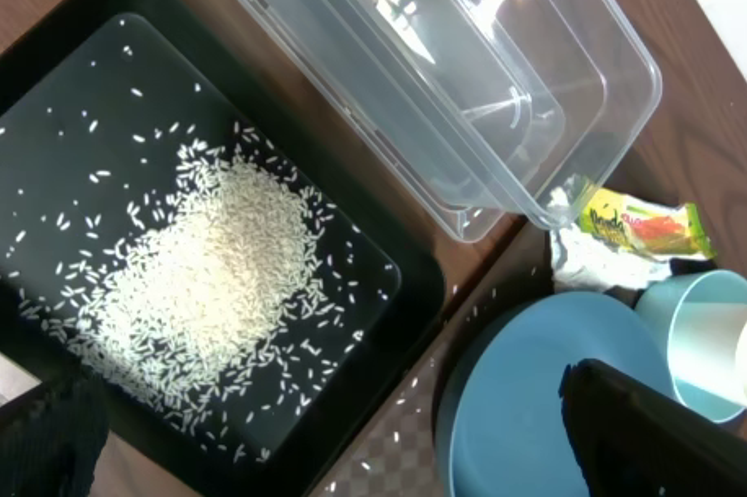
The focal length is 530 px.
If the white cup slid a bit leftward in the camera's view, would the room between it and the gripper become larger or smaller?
smaller
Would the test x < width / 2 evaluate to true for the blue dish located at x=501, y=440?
no
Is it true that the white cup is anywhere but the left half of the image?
yes
